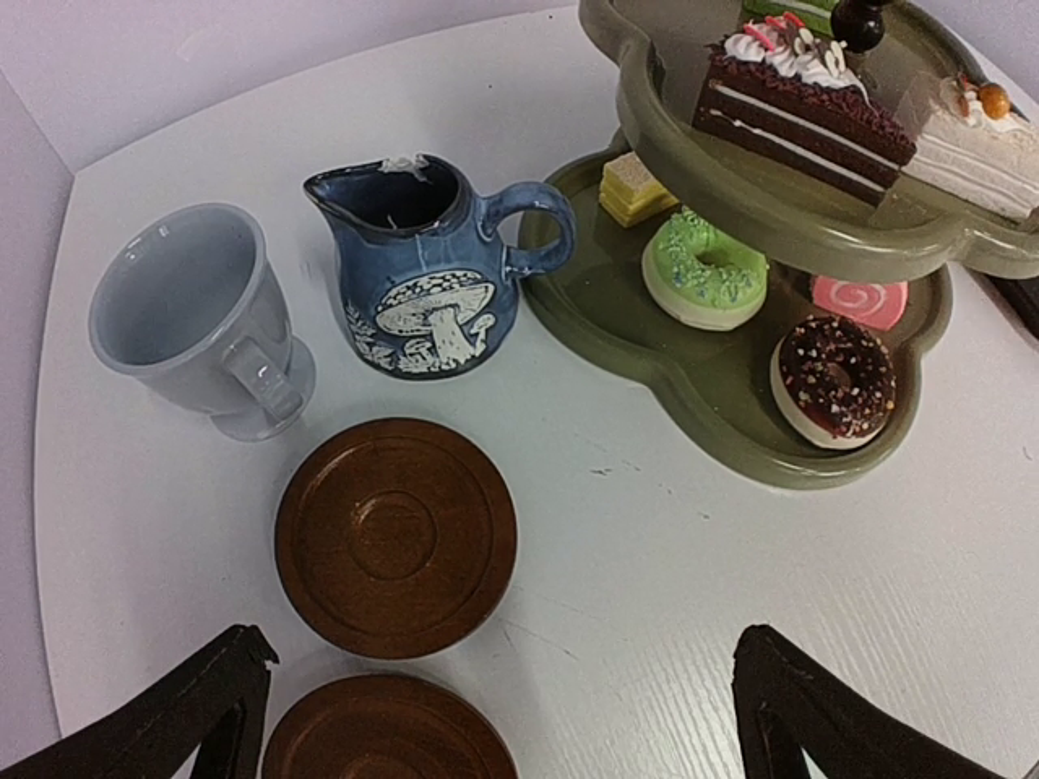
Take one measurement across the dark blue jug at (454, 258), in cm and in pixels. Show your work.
Physical size ≈ 10.3 cm
Endpoints: (426, 155), (482, 362)
Size in the image = √((482 - 426)² + (362 - 155)²) = 214 px
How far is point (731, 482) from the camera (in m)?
0.245
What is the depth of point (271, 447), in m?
0.264
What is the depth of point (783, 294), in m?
0.283
